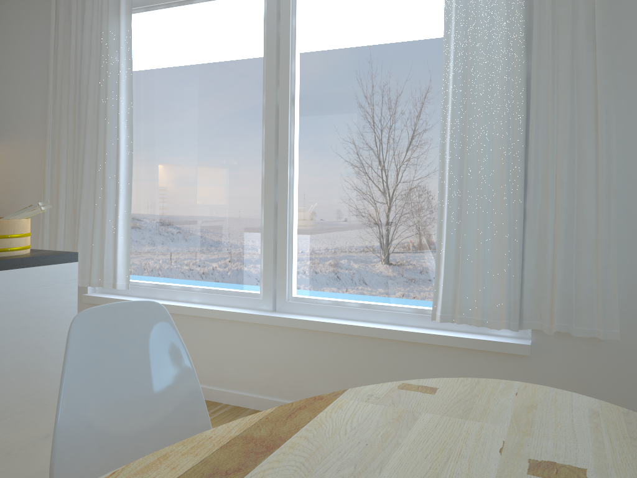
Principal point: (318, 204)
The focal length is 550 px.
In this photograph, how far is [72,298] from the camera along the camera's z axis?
7.33ft

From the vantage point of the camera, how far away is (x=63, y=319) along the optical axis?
7.20 ft

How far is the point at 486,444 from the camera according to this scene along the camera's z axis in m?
1.02

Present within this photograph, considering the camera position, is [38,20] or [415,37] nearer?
[415,37]

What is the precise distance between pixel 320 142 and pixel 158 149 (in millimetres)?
1125

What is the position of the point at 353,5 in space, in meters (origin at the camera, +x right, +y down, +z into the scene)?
(0.19, -1.07, 2.96)

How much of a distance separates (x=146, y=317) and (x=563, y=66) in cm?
199

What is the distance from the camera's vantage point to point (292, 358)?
3003mm

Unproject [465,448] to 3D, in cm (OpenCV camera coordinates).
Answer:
(27, 44, 100)

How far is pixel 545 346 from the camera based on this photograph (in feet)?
8.13

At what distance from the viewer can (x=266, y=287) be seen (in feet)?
10.3

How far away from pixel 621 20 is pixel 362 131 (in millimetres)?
1271

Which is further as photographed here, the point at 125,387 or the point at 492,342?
the point at 492,342

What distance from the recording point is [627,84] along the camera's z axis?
92.4 inches

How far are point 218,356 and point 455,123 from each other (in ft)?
6.11

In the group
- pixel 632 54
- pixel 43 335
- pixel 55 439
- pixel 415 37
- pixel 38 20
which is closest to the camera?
pixel 55 439

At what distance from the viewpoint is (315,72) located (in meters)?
3.05

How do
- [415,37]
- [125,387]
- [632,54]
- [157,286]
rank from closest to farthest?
[125,387], [632,54], [415,37], [157,286]

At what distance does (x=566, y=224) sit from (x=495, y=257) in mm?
325

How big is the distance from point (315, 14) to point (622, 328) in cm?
218

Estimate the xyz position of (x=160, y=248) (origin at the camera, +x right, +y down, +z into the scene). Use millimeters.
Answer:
(-1001, 282, 3494)

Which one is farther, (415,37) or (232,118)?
(232,118)

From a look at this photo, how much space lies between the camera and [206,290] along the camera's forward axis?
333 centimetres
